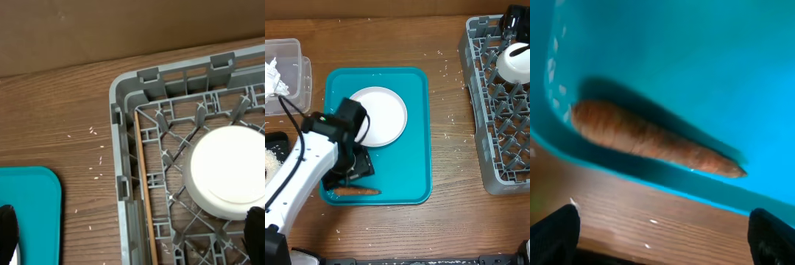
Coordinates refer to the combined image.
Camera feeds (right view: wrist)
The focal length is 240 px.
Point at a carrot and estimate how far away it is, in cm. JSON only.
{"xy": [648, 138], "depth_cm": 14.4}
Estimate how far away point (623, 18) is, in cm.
12.9
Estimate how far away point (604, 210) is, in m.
0.216
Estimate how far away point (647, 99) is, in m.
0.154
